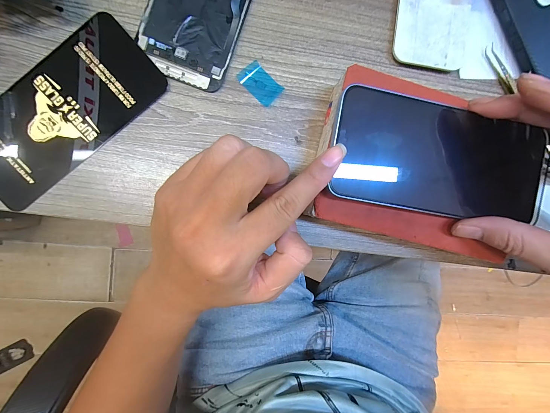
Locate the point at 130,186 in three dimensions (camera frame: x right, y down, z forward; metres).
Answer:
(-0.118, -0.016, 0.215)

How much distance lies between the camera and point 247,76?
0.731 ft

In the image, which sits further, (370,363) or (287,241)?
(370,363)

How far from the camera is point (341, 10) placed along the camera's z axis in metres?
0.230

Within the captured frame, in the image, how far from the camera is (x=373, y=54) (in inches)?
9.19

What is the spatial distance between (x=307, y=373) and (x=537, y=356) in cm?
138.8

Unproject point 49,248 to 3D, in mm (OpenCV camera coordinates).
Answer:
(-760, 143, 890)

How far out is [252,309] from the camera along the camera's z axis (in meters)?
0.363

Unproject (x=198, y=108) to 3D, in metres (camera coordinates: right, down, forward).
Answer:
(-0.063, -0.081, 0.219)

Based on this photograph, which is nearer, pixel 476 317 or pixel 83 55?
pixel 83 55

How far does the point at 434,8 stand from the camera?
0.753 feet

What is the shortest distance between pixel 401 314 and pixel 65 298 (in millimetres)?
1069

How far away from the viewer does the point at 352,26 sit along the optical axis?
231mm

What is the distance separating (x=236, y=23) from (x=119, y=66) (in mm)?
100

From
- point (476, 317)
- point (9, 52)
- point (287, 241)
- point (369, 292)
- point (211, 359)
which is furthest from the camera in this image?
point (476, 317)

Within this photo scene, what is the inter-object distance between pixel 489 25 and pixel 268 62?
207 mm

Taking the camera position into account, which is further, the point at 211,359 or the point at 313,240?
the point at 211,359

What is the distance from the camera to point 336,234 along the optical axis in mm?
235

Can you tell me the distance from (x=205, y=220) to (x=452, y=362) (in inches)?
53.57

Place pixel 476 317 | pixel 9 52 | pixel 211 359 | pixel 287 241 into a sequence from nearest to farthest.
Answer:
pixel 287 241 → pixel 9 52 → pixel 211 359 → pixel 476 317

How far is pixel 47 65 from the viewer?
202 mm

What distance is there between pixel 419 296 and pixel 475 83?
30.0 centimetres

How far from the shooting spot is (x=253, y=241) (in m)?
0.151
